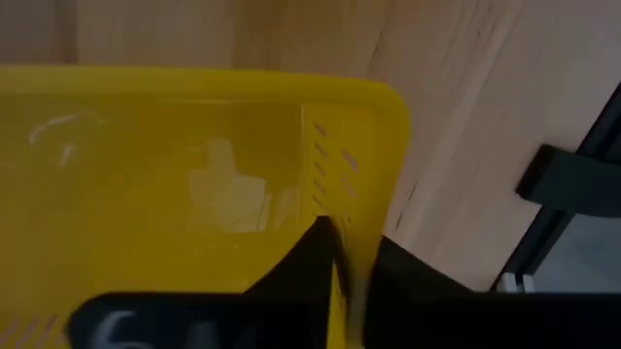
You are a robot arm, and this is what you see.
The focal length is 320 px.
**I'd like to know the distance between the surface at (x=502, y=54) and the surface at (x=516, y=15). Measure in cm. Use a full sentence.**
The real-world distance between the surface at (x=502, y=54) and the surface at (x=516, y=15) is approximately 1.5 cm.

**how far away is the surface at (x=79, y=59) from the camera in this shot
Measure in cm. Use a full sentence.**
The z-distance from the camera to the surface at (x=79, y=59) is 10.3 cm.

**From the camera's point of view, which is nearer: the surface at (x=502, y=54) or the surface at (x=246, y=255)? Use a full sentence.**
Comparing the surface at (x=502, y=54) and the surface at (x=246, y=255), the smaller distance from the camera belongs to the surface at (x=502, y=54).

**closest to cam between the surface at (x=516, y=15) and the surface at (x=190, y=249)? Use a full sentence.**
Checking the surface at (x=516, y=15) against the surface at (x=190, y=249), the one with less depth is the surface at (x=516, y=15).

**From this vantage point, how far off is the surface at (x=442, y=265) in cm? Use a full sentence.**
Relative to the camera, the surface at (x=442, y=265) sits at a depth of 17.4 cm.

